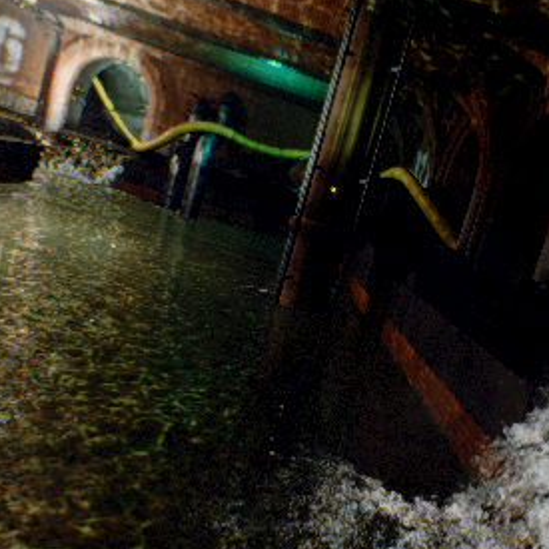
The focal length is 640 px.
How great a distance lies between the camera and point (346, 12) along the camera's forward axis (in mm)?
12979

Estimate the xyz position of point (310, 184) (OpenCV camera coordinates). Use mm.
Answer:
(758, -1656, 12057)

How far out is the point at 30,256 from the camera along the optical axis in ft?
89.7

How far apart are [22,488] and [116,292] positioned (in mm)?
14670

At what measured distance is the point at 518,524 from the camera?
5.03m

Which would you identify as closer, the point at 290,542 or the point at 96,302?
the point at 290,542

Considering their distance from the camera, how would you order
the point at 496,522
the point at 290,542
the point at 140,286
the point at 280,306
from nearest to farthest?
the point at 496,522 → the point at 290,542 → the point at 280,306 → the point at 140,286

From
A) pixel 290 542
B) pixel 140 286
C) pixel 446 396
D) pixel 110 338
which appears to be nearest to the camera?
pixel 446 396

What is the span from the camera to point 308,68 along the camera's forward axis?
19.1 m

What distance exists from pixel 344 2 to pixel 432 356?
7.70 metres

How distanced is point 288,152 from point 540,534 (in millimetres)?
22617

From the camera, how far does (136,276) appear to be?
27.5 m

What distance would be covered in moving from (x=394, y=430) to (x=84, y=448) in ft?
24.8

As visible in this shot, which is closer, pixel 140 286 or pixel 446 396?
pixel 446 396

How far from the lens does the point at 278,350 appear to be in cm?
1268

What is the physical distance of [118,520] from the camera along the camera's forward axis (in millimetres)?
11831

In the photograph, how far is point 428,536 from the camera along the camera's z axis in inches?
274

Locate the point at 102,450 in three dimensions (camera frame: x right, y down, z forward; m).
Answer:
(-3.43, 3.73, 14.38)

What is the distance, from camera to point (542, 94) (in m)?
12.5

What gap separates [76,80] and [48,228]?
811 cm

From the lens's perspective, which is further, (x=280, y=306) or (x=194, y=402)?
(x=194, y=402)

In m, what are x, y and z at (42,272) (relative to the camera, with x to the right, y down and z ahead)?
(-8.37, -0.01, 26.59)

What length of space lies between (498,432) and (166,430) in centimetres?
1108
